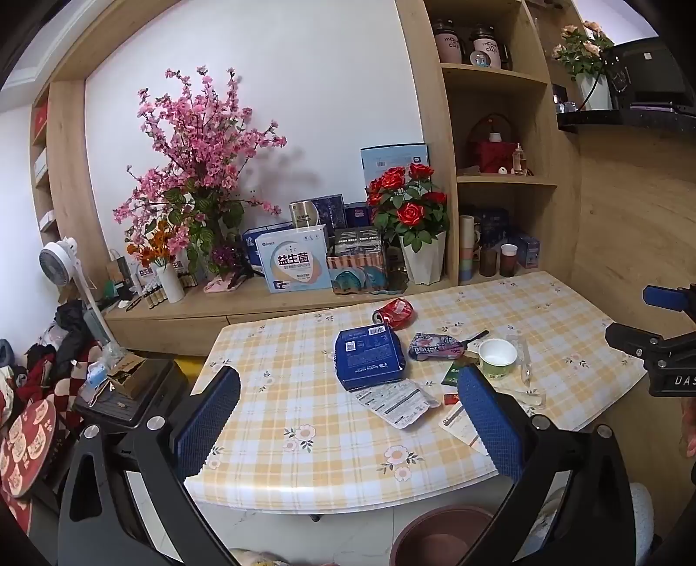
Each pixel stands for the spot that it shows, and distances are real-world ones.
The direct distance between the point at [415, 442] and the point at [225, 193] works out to 116.0 centimetres.
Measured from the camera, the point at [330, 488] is 33.8 centimetres away.
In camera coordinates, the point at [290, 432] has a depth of 44.6 centimetres.
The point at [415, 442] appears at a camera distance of 39.3 centimetres.
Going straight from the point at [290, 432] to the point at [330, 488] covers 14.1 centimetres.
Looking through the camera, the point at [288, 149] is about 107.3 centimetres away.
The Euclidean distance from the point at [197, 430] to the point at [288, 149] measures 123.0 centimetres.
